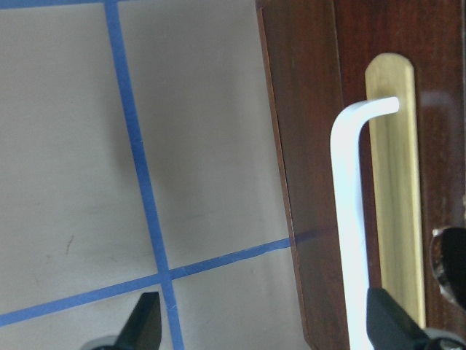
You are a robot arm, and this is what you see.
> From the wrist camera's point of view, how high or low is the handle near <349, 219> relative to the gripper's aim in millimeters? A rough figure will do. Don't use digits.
Up: thirty-five millimetres.
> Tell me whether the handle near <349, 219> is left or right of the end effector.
Right.
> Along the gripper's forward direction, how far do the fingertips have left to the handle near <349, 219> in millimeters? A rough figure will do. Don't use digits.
Eleven millimetres.
